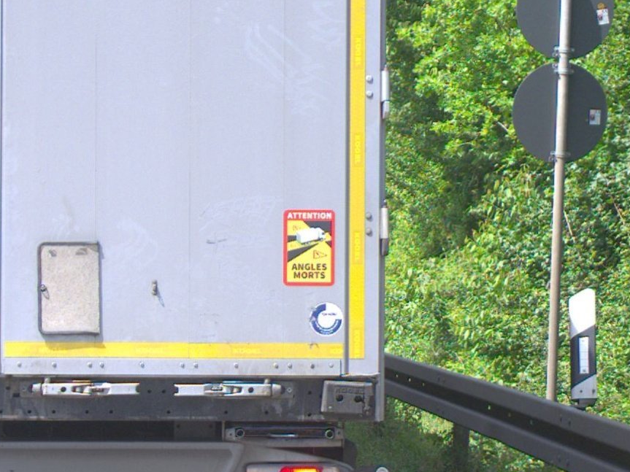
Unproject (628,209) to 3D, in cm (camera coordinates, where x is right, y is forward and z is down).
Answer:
(279, 2253, -24)

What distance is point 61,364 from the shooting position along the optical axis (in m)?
8.11

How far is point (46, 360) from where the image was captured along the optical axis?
8.11 metres

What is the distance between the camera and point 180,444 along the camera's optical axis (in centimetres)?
1042

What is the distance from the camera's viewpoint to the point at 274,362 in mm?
8183

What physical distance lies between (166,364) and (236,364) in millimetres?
229

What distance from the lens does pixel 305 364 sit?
26.9 ft

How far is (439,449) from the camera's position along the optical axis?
18.5 m

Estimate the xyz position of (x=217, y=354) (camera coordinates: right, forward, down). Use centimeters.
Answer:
(-32, 816, 39)

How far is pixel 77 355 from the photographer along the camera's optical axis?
8.12 meters

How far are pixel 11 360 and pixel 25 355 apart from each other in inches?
1.9

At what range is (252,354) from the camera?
8165mm

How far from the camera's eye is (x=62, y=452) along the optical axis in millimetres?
12311

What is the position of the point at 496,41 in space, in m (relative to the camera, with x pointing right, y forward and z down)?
(1.84, 25.64, -1.96)

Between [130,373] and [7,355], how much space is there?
1.42 ft
